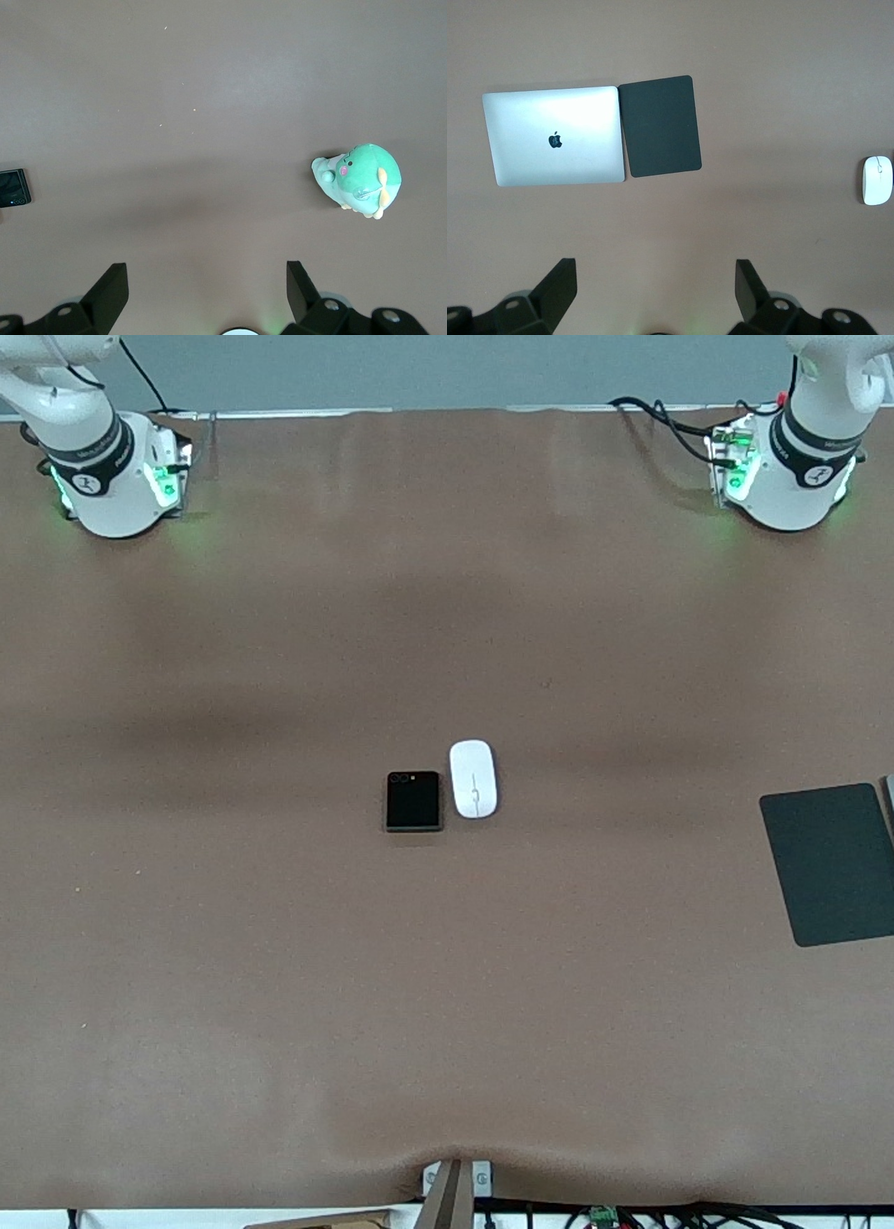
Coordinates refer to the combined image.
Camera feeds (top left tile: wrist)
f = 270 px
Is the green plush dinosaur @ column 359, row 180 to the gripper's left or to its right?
right
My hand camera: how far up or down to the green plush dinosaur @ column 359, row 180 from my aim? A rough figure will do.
6 mm up
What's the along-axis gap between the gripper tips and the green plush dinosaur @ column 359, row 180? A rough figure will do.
288 mm
